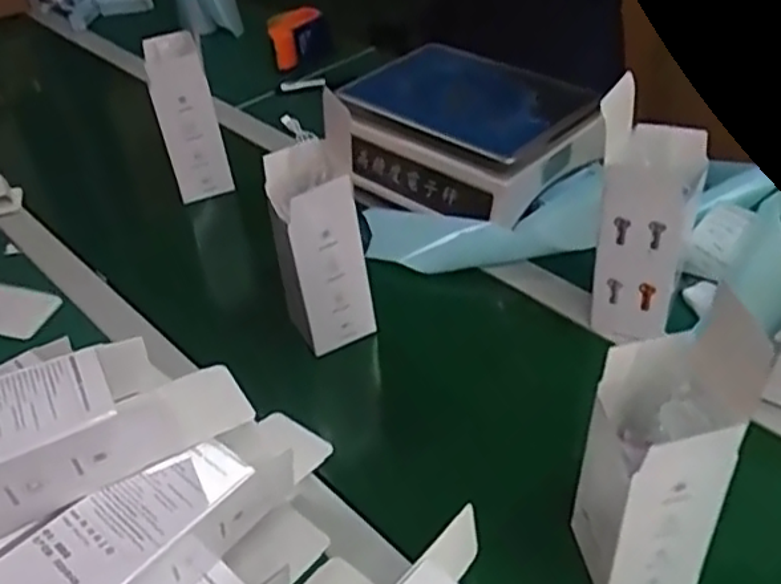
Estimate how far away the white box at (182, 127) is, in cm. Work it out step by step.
Edge pixels: (162, 34), (209, 197)
True size: about 21.5 cm
Apparent size = sqrt((209 - 162)^2 + (197 - 34)^2) = 170 px
Focal length: about 770 px
Distance from the camera = focal length * true size / apparent size = 770 * 21.5 / 170 = 97.4 cm
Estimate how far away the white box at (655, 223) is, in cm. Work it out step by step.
Edge pixels: (630, 71), (615, 341)
True size: about 24.9 cm
Apparent size = sqrt((630 - 615)^2 + (341 - 71)^2) = 270 px
Distance from the camera = focal length * true size / apparent size = 770 * 24.9 / 270 = 71.0 cm
